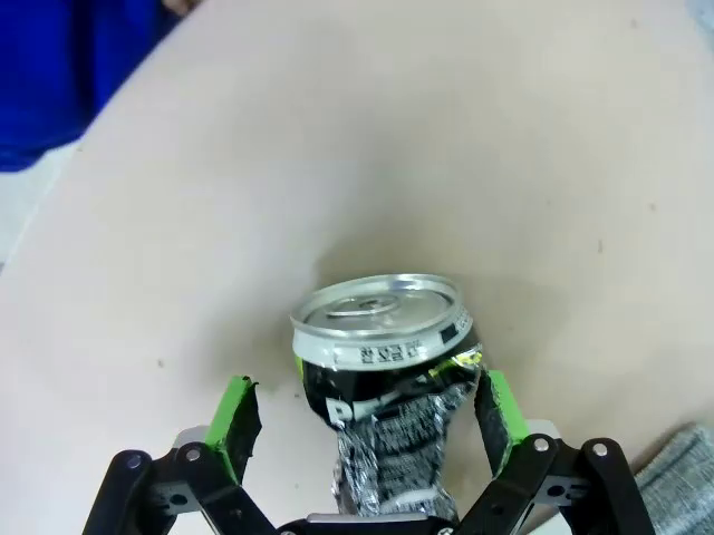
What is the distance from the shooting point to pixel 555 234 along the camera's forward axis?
145 mm

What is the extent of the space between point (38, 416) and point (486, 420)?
0.785 feet

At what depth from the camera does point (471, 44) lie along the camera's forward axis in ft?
0.428

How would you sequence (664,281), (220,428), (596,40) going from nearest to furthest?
(220,428), (596,40), (664,281)

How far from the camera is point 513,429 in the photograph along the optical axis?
9.9 centimetres

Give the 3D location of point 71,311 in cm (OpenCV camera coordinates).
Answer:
(-13.6, 1.7, 15.9)

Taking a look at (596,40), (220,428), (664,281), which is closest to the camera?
(220,428)

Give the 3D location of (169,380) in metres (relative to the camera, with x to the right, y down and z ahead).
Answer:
(-0.084, 0.047, 0.164)

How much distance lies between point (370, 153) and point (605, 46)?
11.1cm

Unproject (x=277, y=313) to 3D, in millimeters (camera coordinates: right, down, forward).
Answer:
(-31, 15, 155)

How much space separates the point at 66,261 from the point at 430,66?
0.177 meters

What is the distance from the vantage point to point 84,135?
0.469ft

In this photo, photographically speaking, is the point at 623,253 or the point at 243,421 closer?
the point at 243,421

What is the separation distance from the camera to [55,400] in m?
0.172

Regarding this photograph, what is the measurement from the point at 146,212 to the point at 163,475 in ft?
0.346

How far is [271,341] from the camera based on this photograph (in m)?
0.158

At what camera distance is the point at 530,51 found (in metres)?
0.130

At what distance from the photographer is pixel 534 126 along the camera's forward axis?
13.6cm

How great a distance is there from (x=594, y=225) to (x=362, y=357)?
0.109m

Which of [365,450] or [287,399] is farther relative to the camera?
[287,399]

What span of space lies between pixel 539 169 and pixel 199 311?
146 millimetres

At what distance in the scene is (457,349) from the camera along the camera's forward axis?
0.118 m
